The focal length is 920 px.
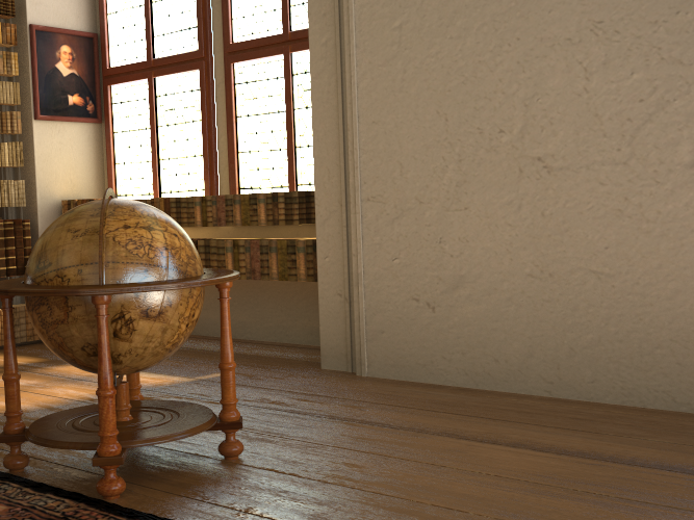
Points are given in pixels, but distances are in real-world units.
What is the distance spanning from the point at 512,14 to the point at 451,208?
53.3 inches

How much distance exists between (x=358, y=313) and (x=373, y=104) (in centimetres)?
157

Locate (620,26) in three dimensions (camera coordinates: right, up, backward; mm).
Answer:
(1651, 1412, -5648)

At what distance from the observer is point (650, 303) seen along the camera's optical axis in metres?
5.65

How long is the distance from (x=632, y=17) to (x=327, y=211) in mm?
2716

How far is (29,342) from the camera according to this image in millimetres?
9453

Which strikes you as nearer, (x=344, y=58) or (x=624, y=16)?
(x=624, y=16)

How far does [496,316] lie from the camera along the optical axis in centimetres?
630

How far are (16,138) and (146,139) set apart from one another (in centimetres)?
140

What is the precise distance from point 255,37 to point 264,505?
227 inches

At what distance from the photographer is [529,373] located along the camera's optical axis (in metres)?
6.19

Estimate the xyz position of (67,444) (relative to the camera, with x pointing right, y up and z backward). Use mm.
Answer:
(-1325, -874, -4315)

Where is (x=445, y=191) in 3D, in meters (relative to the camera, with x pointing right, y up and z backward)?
(0.69, 0.48, -6.48)

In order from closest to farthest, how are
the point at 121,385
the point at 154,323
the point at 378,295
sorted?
the point at 154,323 < the point at 121,385 < the point at 378,295

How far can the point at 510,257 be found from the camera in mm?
6210

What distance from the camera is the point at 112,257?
4.30m

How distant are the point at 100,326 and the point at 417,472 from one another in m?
1.68

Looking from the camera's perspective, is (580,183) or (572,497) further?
(580,183)

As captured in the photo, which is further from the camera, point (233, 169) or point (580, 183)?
point (233, 169)

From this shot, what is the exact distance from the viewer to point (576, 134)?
231 inches

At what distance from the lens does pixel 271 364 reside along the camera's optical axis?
7.68 meters

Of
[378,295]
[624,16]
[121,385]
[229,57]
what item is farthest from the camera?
[229,57]

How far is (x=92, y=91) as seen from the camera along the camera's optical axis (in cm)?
1021
